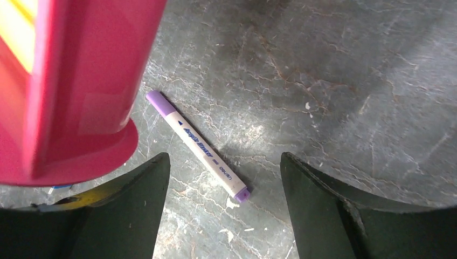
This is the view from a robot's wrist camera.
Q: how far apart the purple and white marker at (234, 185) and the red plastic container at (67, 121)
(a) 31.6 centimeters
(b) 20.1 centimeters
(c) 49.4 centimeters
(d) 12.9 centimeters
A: (d) 12.9 centimeters
